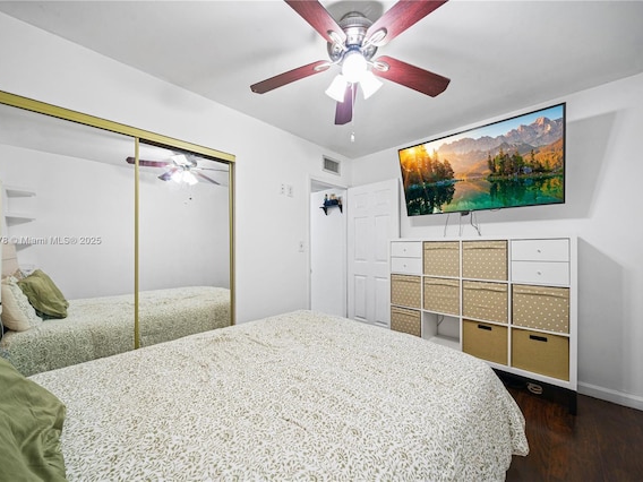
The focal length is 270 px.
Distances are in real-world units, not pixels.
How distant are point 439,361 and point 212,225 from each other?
214cm

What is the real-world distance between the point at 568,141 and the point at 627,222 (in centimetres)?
81

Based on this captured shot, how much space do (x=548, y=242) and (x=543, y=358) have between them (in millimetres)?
911

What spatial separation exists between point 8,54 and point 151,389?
210 cm

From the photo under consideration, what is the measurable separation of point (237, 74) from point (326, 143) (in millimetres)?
1555

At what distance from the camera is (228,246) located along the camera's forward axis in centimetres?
263

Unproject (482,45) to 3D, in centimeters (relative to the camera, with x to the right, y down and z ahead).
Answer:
(107, -129, 180)

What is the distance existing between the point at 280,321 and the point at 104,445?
133 centimetres

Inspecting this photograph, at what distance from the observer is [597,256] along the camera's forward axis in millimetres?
2301

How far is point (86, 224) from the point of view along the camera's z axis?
1.87m

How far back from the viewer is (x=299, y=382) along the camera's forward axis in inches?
45.1

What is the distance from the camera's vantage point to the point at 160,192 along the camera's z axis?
2.22 meters

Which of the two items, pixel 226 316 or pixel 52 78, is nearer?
pixel 52 78

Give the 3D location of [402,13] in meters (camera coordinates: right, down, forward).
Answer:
(0.36, -1.02, 1.21)

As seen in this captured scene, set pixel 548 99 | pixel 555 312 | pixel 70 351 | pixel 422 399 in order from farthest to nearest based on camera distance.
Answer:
pixel 548 99, pixel 555 312, pixel 70 351, pixel 422 399

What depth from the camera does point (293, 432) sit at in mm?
832

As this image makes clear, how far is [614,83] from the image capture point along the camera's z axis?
2.23 meters

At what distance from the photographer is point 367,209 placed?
3733mm

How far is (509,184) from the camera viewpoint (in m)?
2.44

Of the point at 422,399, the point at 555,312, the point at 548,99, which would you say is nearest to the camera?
the point at 422,399

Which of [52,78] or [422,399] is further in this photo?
[52,78]

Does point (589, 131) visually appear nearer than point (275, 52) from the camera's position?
No

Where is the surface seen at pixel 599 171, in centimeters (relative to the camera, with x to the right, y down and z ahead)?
(233, -59, 229)
